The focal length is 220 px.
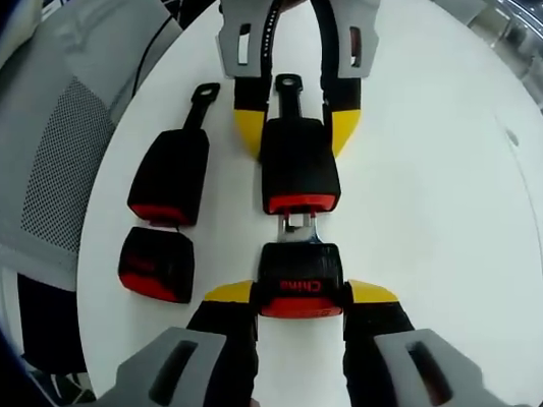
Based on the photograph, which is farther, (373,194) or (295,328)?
(373,194)

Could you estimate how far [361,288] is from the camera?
0.095 meters

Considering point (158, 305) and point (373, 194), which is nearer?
point (158, 305)

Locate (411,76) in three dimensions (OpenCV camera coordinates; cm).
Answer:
(19.9, -18.5, 22.6)

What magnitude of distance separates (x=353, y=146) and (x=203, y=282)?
0.552 ft

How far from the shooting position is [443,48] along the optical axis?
0.276 metres

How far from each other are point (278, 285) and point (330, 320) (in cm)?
5.0

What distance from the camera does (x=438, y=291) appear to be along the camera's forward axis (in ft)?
0.424

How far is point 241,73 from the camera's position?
0.112 metres

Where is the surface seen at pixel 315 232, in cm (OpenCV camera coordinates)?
(2.9, 2.0, 14.2)

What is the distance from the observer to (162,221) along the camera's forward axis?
140mm

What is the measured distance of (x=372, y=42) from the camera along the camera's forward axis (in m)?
0.095

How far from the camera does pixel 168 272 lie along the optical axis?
0.376 feet

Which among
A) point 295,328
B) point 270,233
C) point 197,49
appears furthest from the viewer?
point 197,49

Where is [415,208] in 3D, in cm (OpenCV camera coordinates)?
(12.4, 0.5, 15.8)

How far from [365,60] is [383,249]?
0.135 m

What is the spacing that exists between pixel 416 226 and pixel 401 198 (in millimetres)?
27

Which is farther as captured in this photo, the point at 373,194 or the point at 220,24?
the point at 220,24

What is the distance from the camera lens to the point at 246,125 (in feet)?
0.457

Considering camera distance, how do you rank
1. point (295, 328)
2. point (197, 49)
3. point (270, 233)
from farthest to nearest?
point (197, 49) > point (270, 233) > point (295, 328)

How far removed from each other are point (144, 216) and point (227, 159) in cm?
8.2

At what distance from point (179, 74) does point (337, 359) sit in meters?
0.340

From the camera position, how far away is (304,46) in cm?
24.1
